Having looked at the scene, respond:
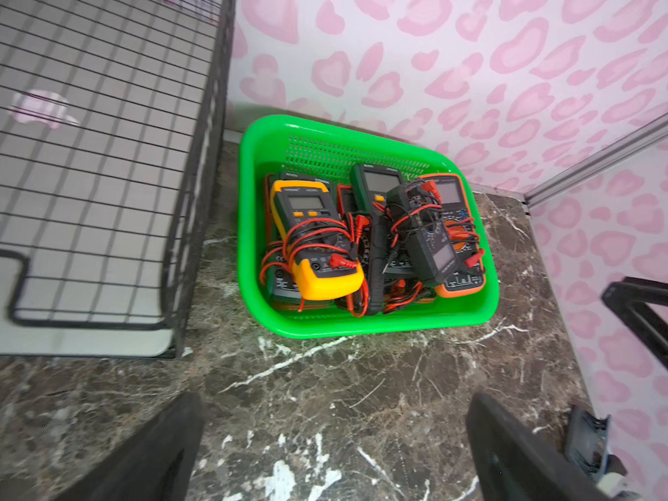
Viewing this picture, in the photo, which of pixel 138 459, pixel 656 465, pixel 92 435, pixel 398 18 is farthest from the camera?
pixel 656 465

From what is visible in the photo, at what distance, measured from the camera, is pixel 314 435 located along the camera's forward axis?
1.133 feet

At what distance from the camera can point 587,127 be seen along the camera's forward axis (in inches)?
21.61

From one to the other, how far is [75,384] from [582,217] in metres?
0.959

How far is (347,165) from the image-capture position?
42.7 centimetres

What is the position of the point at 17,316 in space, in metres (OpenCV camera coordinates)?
(-0.139, 0.027, 0.123)

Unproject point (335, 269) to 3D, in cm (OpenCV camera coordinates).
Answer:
(0.1, 1.7, 27.1)

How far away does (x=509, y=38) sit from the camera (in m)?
0.371

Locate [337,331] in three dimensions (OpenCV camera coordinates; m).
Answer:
(0.004, 0.081, 0.299)

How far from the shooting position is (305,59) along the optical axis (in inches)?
14.03

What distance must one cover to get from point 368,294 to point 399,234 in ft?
0.253

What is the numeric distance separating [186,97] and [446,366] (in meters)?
0.474

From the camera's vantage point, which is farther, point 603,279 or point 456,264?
point 603,279

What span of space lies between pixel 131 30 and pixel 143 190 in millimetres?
129

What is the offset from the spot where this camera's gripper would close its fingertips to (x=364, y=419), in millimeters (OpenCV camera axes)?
(41, 161, 281)

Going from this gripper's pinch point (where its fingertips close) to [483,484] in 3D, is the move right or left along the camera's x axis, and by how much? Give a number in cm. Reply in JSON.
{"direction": "right", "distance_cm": 4.7}

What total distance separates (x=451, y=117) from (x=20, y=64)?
50.8 centimetres

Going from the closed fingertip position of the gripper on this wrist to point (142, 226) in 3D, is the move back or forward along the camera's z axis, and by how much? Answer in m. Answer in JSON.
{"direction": "forward", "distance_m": 0.060}

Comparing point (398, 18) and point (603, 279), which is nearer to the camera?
point (398, 18)

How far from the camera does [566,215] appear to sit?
2.300ft

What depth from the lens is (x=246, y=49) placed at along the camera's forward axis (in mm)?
336

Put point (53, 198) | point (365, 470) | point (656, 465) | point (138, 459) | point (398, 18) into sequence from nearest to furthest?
point (138, 459)
point (53, 198)
point (398, 18)
point (365, 470)
point (656, 465)

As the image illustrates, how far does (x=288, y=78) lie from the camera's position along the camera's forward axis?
376 millimetres

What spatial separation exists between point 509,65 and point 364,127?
0.221 meters

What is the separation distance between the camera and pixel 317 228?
0.288 meters

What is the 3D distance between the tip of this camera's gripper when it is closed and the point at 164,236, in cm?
12.7

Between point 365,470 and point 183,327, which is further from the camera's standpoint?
point 365,470
